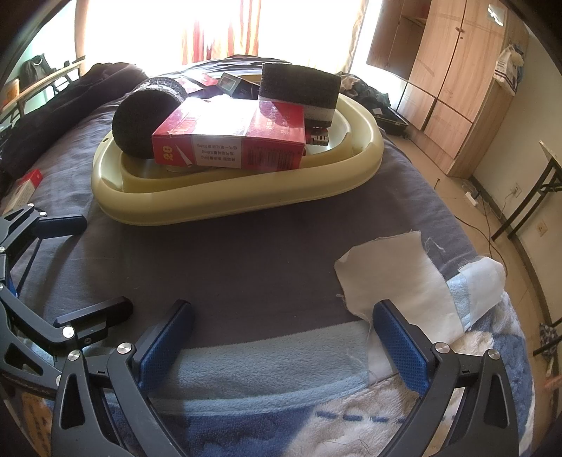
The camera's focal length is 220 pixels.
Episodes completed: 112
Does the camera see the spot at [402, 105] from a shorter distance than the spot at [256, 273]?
no
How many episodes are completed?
112 episodes
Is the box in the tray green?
No, it's red.
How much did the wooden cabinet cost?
Can't tell from the photo.
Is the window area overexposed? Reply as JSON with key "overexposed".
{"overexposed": true}
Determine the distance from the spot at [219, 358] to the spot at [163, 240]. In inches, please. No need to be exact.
3
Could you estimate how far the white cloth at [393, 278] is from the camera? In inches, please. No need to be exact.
4
